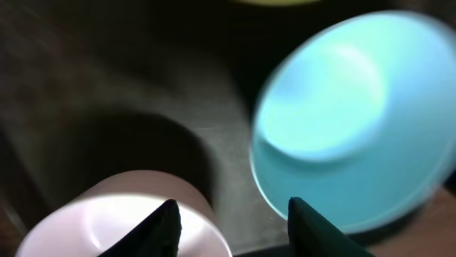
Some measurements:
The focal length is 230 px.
My fingers vs the pale blue bowl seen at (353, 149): how far apart, left to right in centimetres? Roughly 9 cm to the right for the pale blue bowl.
how much further does the gripper need to advance to be level with the pale blue bowl
[centimetres] About 7 cm.
